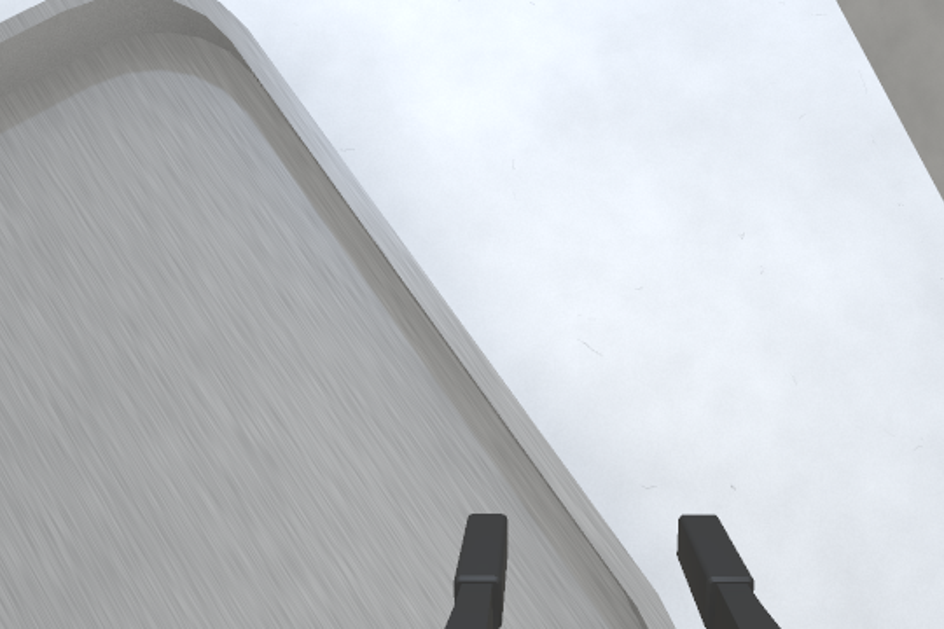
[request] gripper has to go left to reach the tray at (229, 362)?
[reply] yes
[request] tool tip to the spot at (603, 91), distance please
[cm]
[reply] My estimate: 17.9 centimetres.
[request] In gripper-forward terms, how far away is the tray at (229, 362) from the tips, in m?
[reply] It's 0.092 metres.
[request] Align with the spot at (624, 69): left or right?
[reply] Hmm, right.
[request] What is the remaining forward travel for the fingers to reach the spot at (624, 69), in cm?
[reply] Approx. 15.2 centimetres.
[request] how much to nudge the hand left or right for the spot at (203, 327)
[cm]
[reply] Looks like 12.1 centimetres left.
